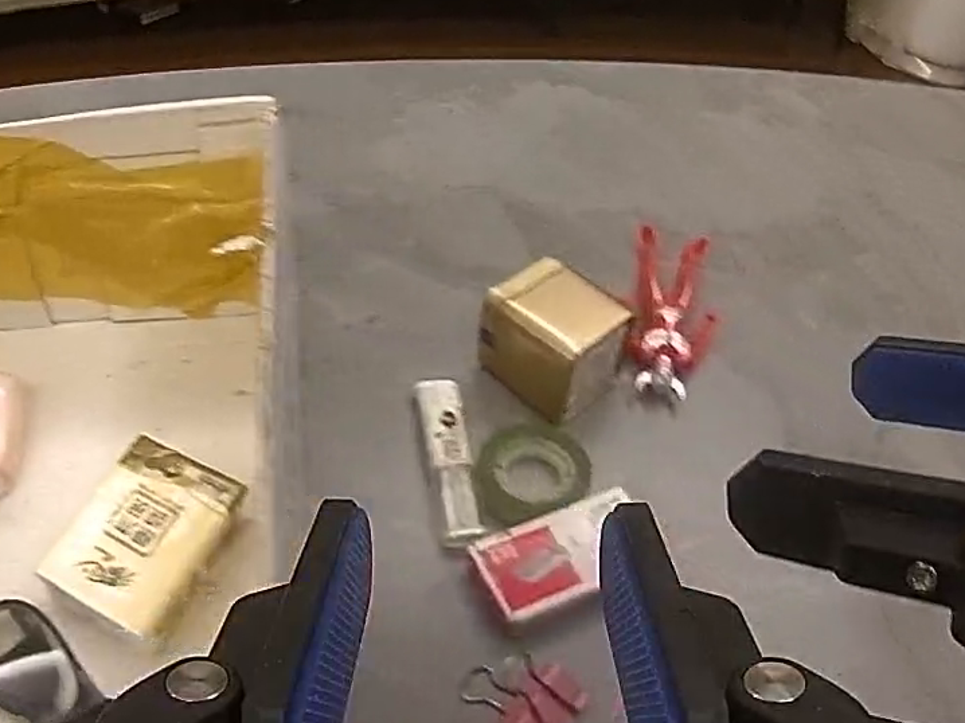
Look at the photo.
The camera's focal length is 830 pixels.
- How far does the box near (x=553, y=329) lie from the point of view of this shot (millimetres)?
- It's 346 millimetres away.
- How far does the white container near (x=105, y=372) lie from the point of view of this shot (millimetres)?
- It's 362 millimetres away.
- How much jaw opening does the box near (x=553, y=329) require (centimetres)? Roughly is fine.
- Best guess: 7 centimetres.
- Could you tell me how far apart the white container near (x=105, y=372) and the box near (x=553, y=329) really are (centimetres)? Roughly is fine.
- I get 21 centimetres.
